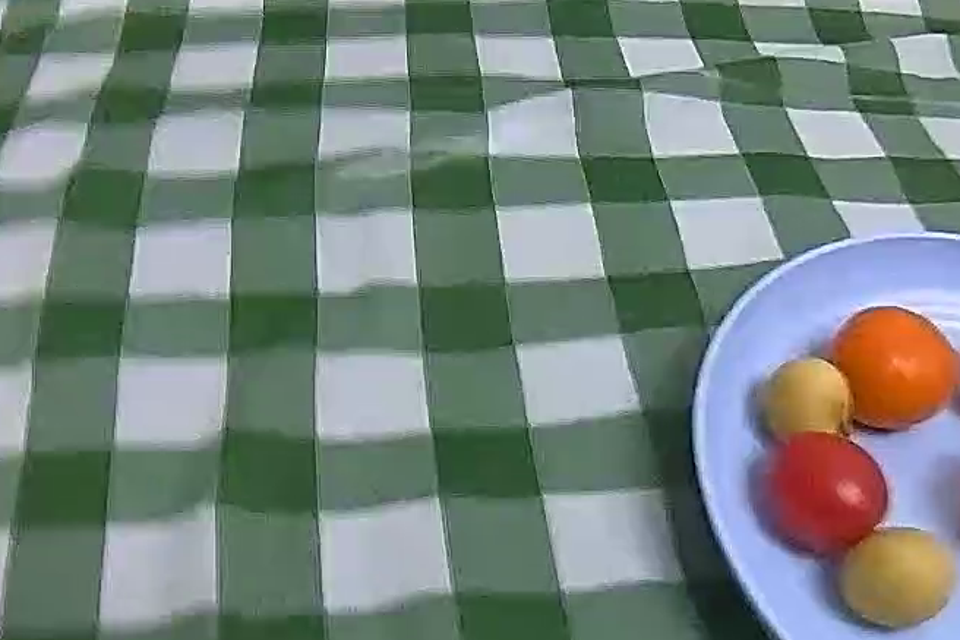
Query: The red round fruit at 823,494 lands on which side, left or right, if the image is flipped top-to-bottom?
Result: right
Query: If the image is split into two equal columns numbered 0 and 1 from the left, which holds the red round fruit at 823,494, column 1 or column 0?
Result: column 1
